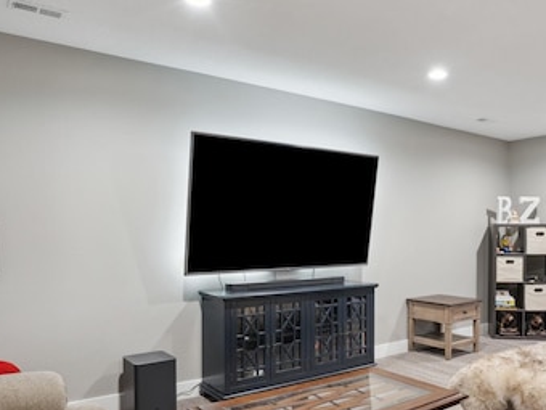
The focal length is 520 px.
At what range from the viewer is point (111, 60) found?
3.78 m

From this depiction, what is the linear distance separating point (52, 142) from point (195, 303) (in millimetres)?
1465

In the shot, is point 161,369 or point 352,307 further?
point 352,307

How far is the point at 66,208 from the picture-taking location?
3.58 meters

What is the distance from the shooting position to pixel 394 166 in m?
5.18

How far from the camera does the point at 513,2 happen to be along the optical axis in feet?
8.76

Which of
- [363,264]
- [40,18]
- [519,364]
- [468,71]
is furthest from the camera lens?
[363,264]

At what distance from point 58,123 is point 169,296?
138 centimetres

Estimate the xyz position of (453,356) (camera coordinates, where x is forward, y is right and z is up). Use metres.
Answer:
(4.88, 1.80, -1.50)

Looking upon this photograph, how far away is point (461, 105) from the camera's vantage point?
4.73 metres

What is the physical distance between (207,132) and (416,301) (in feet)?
8.83

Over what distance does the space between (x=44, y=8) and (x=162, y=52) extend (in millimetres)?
776

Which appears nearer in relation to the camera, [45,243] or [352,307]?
[45,243]

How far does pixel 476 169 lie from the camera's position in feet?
19.6

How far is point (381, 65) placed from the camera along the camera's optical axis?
3703 mm

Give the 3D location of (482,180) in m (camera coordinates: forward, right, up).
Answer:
(6.04, 2.55, 0.29)

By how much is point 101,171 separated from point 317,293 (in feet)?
5.94

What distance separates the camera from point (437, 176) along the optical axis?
556 cm

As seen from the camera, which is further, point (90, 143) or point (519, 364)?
point (90, 143)

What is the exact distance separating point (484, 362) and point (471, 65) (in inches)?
83.8

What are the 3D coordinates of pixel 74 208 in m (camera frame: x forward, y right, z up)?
(3.60, -1.28, -0.03)

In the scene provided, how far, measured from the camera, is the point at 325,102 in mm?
4735

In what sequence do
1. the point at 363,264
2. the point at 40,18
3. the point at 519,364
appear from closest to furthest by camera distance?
the point at 519,364, the point at 40,18, the point at 363,264
